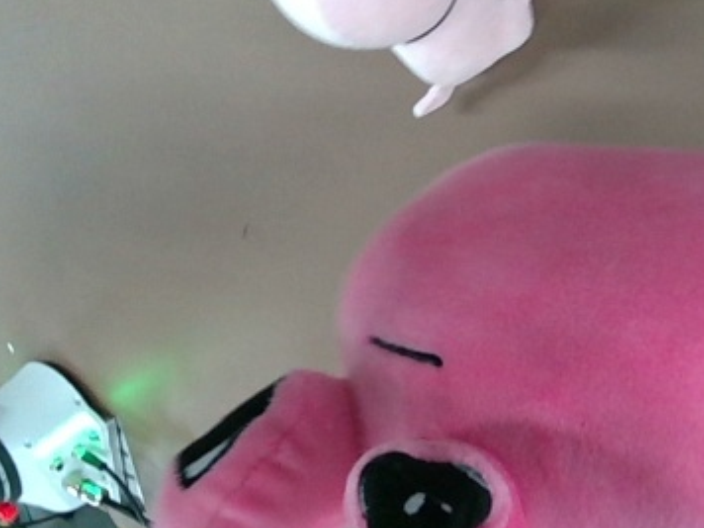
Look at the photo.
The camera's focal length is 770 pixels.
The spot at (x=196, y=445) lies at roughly 0.198 m from the camera.
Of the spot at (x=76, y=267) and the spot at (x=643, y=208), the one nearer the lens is the spot at (x=643, y=208).
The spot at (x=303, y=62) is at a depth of 0.626 m.
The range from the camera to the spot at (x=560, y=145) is 0.528 m.
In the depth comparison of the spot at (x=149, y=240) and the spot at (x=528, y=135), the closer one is the spot at (x=528, y=135).
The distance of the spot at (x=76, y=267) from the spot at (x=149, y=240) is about 0.150 m.
